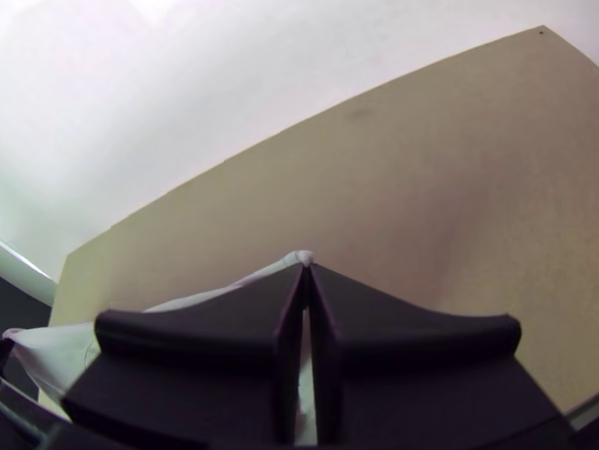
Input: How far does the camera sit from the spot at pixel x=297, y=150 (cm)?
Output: 37.6cm
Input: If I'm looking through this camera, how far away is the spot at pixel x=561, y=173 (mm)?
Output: 183mm
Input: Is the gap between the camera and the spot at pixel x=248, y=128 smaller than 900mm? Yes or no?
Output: yes
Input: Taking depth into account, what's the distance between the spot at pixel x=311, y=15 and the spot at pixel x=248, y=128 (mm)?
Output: 191mm
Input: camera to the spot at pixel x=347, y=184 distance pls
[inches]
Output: 12.0in
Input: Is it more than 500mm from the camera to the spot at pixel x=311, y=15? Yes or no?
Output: no
